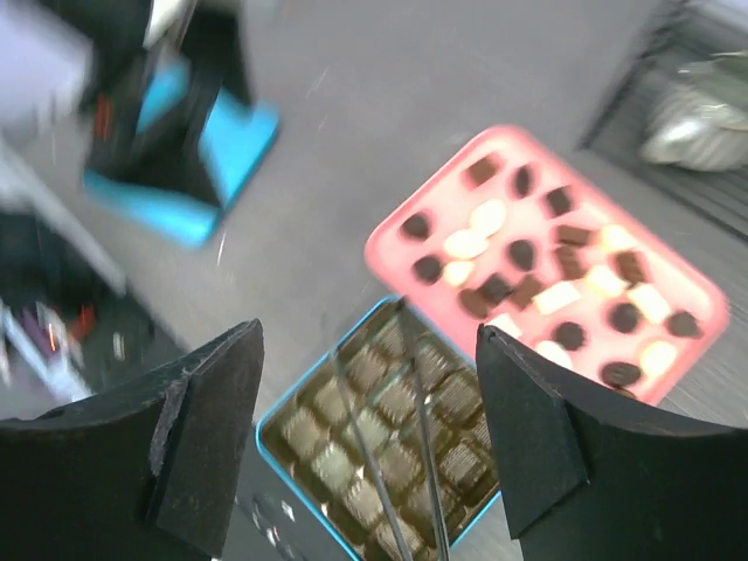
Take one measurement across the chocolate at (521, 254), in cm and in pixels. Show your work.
True size ≈ 3.1 cm
Edge pixels: (521, 240), (521, 270)
Size in pixels = 270 − 240 = 30 px
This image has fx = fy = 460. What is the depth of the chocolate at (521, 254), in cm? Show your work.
Depth = focal length × true size ÷ size in pixels = 460 × 3.1 ÷ 30 = 47.5 cm
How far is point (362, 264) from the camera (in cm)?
48.8
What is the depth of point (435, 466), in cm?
41.3
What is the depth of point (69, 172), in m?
0.56
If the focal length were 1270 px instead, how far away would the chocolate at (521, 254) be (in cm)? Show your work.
Depth = focal length × true size ÷ size in pixels = 1270 × 3.1 ÷ 30 = 131.2 cm
